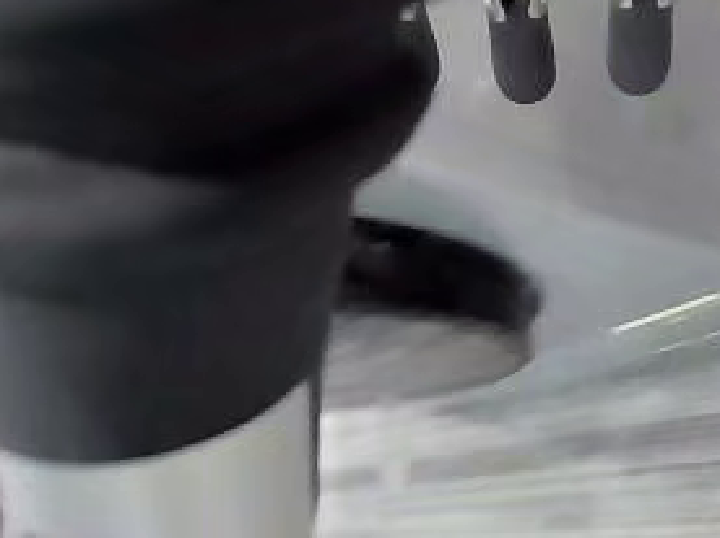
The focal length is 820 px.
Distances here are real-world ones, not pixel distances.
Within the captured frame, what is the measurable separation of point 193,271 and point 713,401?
2.184 ft

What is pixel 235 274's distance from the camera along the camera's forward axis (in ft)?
0.218

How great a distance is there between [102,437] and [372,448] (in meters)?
0.985

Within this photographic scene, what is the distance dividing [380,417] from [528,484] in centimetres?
25.3

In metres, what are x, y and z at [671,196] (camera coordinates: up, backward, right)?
(0.045, -0.485, 0.193)

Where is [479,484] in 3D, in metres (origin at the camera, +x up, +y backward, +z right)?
(-0.227, -0.876, 0.128)

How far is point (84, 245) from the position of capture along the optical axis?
62 millimetres

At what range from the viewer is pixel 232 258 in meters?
0.066

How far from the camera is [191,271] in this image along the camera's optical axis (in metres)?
0.065

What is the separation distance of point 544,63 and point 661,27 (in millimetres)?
28

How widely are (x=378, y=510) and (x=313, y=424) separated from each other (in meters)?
0.970

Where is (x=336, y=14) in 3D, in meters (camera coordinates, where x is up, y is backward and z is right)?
(0.018, -0.058, -0.002)

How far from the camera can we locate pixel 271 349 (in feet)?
0.244

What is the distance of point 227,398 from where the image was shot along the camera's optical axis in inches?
2.97

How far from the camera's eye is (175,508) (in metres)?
0.079

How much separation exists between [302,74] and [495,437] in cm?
83.6

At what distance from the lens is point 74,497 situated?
78 millimetres

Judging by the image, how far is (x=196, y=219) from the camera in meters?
0.062
